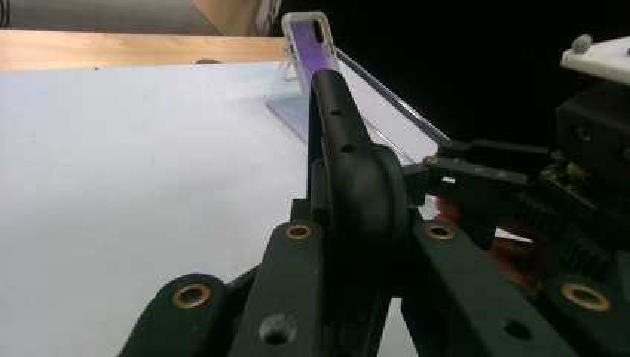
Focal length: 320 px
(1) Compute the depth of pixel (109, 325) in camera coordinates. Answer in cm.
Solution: 17.8 centimetres.
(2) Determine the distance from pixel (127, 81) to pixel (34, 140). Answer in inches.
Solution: 4.3 inches.
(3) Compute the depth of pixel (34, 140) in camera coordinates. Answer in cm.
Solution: 23.6 centimetres.
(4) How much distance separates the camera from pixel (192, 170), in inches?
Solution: 10.9 inches.
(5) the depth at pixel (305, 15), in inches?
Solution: 14.2 inches.
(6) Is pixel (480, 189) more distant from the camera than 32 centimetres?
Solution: No.
